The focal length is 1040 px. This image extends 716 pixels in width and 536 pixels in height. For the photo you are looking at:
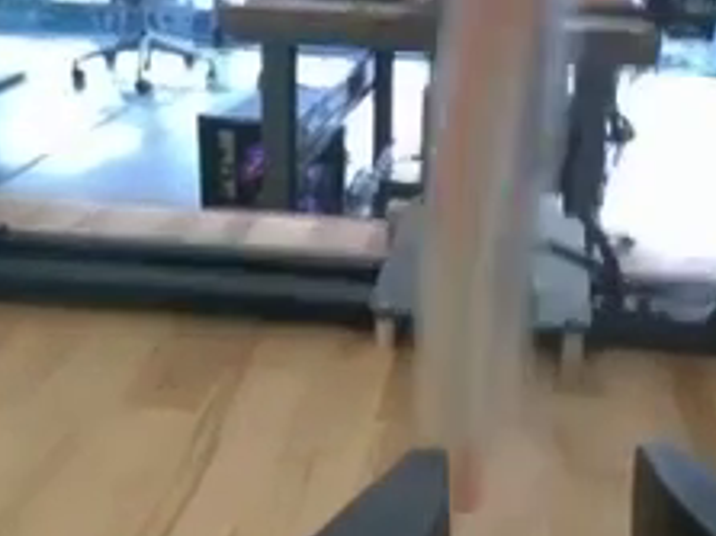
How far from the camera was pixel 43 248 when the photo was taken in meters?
0.692

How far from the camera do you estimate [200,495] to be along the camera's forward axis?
17.83 inches

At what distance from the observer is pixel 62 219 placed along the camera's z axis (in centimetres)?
76.3

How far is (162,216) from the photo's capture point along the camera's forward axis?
783 mm

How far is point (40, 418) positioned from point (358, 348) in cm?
17.2

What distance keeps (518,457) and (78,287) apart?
299mm

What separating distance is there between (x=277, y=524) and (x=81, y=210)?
423 millimetres

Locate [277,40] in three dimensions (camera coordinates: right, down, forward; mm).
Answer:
(-129, -378, 1768)

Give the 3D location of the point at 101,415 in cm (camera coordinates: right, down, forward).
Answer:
(-12.4, 7.3, 51.9)

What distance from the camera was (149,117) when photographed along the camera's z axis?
13.380 ft

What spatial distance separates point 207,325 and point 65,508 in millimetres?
186

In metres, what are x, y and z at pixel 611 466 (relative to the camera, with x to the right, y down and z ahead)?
(0.118, 0.092, 0.471)

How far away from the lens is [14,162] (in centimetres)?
354.3

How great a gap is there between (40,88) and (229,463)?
4285mm

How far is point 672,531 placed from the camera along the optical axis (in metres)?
0.088

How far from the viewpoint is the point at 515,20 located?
10.2 cm

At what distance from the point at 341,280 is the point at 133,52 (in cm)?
398.3

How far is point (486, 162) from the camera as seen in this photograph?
4.29 inches
